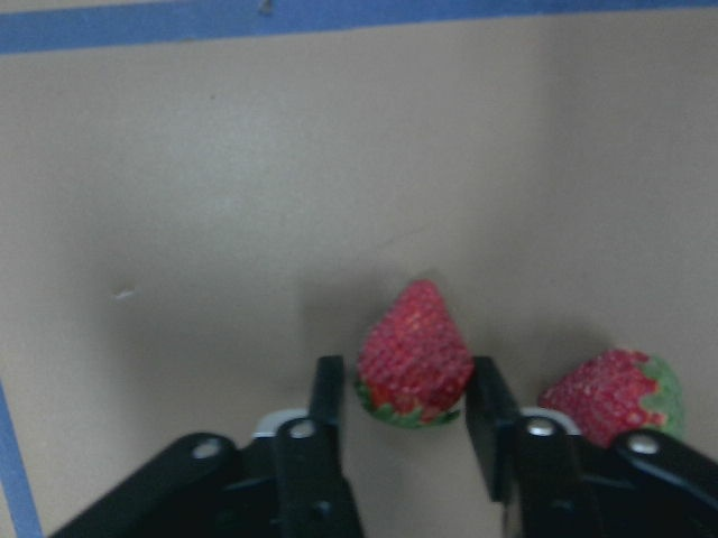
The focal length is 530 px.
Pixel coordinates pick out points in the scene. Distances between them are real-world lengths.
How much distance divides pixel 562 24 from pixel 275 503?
0.12m

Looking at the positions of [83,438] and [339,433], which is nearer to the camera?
[339,433]

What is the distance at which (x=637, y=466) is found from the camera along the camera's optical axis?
9.9 centimetres

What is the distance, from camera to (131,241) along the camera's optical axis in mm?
148

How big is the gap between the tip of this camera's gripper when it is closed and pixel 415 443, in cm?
1.8

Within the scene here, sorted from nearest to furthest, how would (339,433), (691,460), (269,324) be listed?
(691,460), (339,433), (269,324)

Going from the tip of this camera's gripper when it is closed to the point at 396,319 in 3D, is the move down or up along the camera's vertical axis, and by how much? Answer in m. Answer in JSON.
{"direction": "up", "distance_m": 0.024}

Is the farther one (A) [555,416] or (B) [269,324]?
(B) [269,324]

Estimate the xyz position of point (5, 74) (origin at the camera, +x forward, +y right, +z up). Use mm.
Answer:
(136, -95, 50)

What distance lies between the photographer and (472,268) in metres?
0.15

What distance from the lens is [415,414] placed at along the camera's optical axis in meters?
0.14

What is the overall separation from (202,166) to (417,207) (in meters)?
0.06

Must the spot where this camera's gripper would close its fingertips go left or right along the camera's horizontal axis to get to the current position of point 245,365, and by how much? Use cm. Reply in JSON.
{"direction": "left", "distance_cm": 4.8}

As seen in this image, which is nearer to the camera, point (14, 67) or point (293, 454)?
point (293, 454)

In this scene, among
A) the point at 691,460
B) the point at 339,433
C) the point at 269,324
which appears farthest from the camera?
the point at 269,324

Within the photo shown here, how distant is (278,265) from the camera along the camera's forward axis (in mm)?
149

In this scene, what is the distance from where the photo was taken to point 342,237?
0.15 metres

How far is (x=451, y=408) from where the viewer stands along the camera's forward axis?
0.15 metres

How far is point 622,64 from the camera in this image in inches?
5.15

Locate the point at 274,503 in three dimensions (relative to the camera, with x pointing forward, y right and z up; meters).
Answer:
(0.082, -0.015, -0.037)

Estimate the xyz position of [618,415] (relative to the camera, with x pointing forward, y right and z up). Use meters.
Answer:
(0.130, 0.062, -0.037)

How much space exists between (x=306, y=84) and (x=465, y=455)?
120mm

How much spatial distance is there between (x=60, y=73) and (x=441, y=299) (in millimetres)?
117

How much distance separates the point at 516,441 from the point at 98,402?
0.13 m

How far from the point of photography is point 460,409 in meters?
0.16

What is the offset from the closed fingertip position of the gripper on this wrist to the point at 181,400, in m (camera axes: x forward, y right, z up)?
(0.004, -0.069, -0.003)
